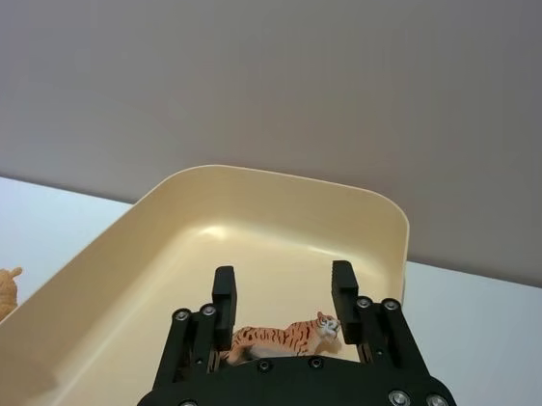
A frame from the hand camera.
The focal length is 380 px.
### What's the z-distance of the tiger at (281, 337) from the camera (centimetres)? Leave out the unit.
29.4

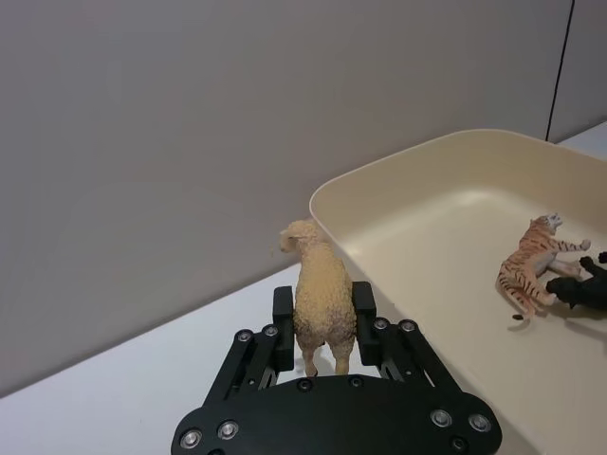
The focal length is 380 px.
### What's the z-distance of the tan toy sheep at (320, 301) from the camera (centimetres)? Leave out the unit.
16.2

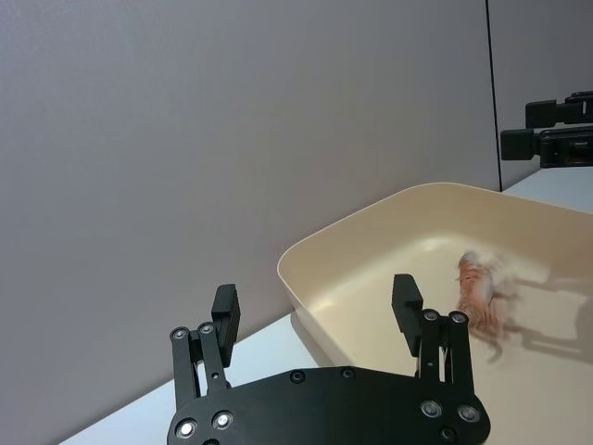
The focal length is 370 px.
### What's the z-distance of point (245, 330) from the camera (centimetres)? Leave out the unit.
41.4

